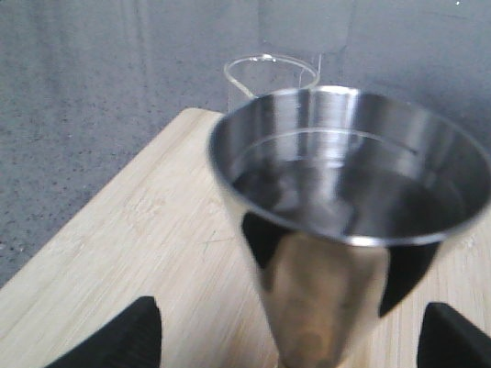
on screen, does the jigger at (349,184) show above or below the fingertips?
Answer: above
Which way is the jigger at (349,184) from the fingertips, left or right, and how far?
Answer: 1.6 centimeters right
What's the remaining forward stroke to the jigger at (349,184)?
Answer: 2.4 centimeters
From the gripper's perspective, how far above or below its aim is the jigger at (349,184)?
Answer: 3.2 centimeters up
